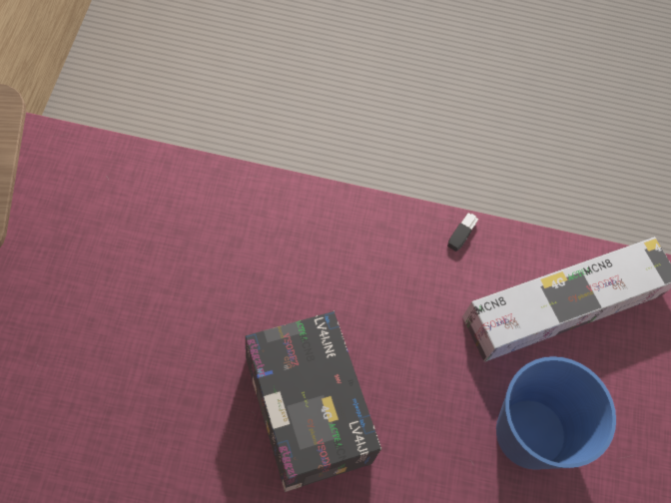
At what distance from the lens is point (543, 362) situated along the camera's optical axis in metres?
0.700

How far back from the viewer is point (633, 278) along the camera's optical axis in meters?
0.785

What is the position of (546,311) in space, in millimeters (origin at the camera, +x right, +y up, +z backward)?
(193, -55, -763)

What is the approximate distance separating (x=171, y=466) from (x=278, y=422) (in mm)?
113

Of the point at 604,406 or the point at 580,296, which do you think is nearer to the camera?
the point at 604,406

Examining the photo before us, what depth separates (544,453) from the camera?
0.744 m

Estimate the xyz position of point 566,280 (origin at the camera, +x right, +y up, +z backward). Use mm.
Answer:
(216, -27, -778)

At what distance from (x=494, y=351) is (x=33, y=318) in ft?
1.383

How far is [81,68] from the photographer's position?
5.892 ft

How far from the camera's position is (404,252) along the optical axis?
2.695 feet

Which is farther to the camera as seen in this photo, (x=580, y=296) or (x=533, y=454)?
(x=580, y=296)

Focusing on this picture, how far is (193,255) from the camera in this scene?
31.53 inches

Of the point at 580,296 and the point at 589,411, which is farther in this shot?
the point at 580,296

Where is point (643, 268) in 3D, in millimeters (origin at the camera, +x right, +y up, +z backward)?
(292, -17, -791)

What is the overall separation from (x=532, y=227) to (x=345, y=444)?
31.6 cm

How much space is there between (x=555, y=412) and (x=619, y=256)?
162 mm

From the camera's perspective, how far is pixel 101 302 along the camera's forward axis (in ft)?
2.536

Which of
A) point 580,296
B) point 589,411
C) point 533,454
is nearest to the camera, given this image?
point 533,454

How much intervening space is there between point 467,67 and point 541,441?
1284mm

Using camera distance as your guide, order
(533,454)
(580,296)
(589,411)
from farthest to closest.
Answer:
(580,296) → (589,411) → (533,454)

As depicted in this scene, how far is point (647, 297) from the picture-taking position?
2.645ft

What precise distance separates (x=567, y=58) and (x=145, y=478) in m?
1.536

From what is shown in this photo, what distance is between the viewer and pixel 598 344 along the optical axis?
0.798 m
